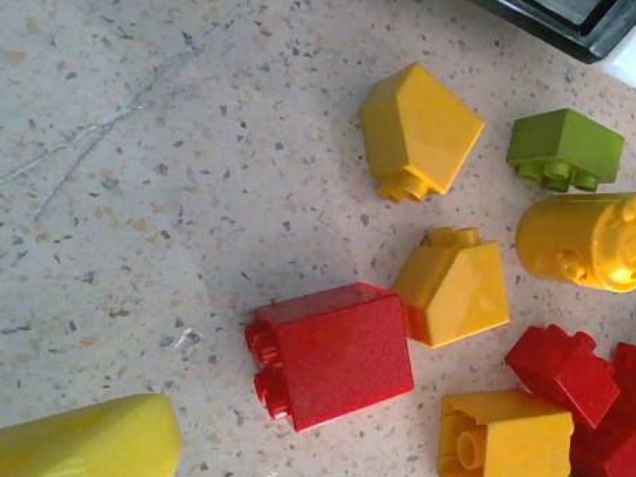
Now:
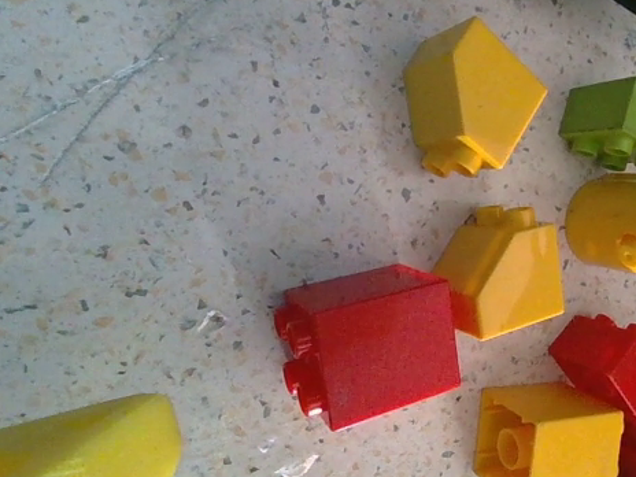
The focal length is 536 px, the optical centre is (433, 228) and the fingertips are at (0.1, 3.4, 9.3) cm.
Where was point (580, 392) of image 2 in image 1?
[536, 398]
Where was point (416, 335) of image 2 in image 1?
[371, 343]
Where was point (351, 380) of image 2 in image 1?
[312, 385]
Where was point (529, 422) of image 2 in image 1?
[483, 424]
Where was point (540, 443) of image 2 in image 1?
[492, 442]
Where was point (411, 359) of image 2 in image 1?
[368, 365]
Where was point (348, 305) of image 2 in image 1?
[308, 317]
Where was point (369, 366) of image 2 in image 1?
[329, 372]
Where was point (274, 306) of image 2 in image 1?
[245, 323]
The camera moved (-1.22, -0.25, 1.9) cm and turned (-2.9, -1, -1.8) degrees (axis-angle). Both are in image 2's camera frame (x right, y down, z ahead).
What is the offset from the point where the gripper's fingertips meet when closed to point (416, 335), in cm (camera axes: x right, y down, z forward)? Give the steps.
In image 1: (371, 343)
Lens distortion: small
Without the rotation = (371, 343) rotated by (2.9, 1, 1.8) degrees = (378, 313)
Parallax in x = 378 - 416 = -38 px
Pixels from centre = 378 - 433 = -55 px
Depth = (focal length · move right - pixels from centre · move ahead) / parallax = (536 · (-1.22) - (-55) · 1.9) / (-38) = (-653.92 - (-104.5)) / (-38) = -549.42 / (-38) = 14.5 cm
Right of the camera = (x - centre x) · depth / focal length = (416 - 433) · 14.5 / 536 = -0.5 cm
Down from the camera = (y - centre y) · depth / focal length = (335 - 228) · 14.5 / 536 = 2.9 cm
Offset = (right, down, depth) - fingertips = (-0.5, 2.9, 14.5) - (0.1, 3.4, 9.3) = (-0.6, -0.5, 5.2) cm
Would the fingertips close on that exact spot? no
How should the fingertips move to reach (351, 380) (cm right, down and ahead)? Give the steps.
In image 1: (312, 385)
Lens distortion: small
Without the rotation = (312, 385) rotated by (2.9, 1, 1.8) degrees = (319, 352)
Parallax in x = 319 - 351 = -32 px
Pixels from centre = 319 - 433 = -114 px
Depth = (focal length · move right - pixels from centre · move ahead) / parallax = (536 · (-1.22) - (-114) · 1.9) / (-32) = (-653.92 - (-216.6)) / (-32) = -437.32 / (-32) = 13.7 cm
Right of the camera = (x - centre x) · depth / focal length = (351 - 433) · 13.7 / 536 = -2.1 cm
Down from the camera = (y - centre y) · depth / focal length = (380 - 228) · 13.7 / 536 = 3.9 cm
Offset = (right, down, depth) - fingertips = (-2.1, 3.9, 13.7) - (0.1, 3.4, 9.3) = (-2.2, 0.5, 4.4) cm
Would the fingertips close on that exact spot? no
